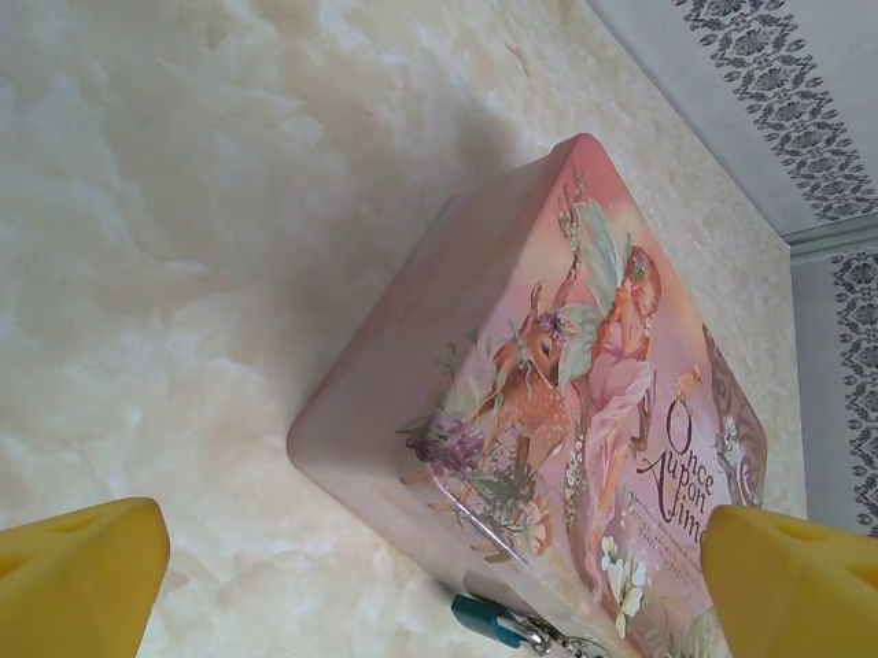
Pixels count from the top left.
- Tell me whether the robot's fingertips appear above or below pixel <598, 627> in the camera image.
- In the camera image, the robot's fingertips are above pixel <598, 627>.
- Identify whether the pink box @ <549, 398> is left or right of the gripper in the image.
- Easy: right.
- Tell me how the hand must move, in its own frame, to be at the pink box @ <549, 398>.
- The fingertips will meet the pink box @ <549, 398> after a gripper-frame move of 41 mm to the right, 33 mm down and 93 mm forward.
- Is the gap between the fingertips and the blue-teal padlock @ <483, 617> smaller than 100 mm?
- no
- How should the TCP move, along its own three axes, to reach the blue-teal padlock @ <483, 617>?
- Move 22 mm to the right, 141 mm down and 86 mm forward.
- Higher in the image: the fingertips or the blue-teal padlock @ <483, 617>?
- In the image, the fingertips appear higher than the blue-teal padlock @ <483, 617>.
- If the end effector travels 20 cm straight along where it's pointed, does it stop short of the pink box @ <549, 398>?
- no
